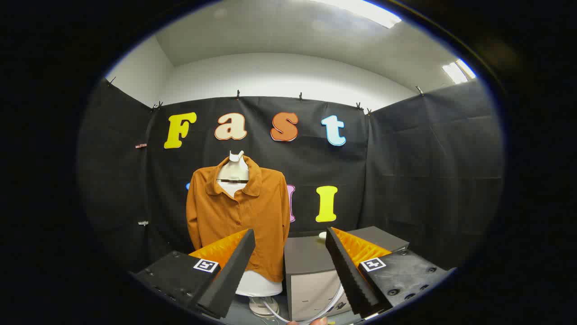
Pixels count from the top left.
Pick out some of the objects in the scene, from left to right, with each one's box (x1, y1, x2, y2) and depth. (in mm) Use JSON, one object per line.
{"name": "yellow letter", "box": [164, 112, 197, 149], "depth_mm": 850}
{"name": "brown shirt", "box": [186, 156, 290, 282], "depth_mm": 542}
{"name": "yellow letter", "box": [215, 113, 247, 140], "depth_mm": 951}
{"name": "orange letter", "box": [270, 112, 298, 142], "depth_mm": 1014}
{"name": "yellow letter", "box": [316, 186, 338, 222], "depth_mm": 1030}
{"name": "blue white letter", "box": [321, 115, 346, 146], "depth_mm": 1071}

